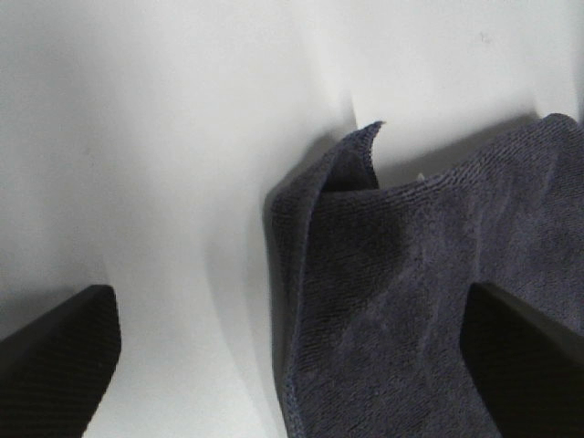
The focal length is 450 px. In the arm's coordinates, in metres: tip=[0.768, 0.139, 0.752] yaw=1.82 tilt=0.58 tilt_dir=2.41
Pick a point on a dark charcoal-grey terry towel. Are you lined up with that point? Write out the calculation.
Dark charcoal-grey terry towel: at (380, 264)
Spot straight below the gripper: (243, 291)
Error right in the picture ≈ 0.046 m
Error up in the picture ≈ 0.008 m
Picture right, in the arm's axes = (cos(yaw), sin(yaw)) = (cos(1.82), sin(1.82)) = (-0.247, 0.969)
Picture up, in the arm's axes = (-sin(yaw), cos(yaw)) = (-0.969, -0.247)
Move = error right * picture right + error up * picture up = 0.046 * (-0.247, 0.969) + 0.008 * (-0.969, -0.247) = (-0.019, 0.043) m
Target = tip + move = (0.768, 0.139) + (-0.019, 0.043) = (0.749, 0.182) m
Distance to move = sqrt((-0.019)^2 + 0.043^2) = 0.047 m
Lined up (within 0.02 m)? 0.047 >= 0.02, so no
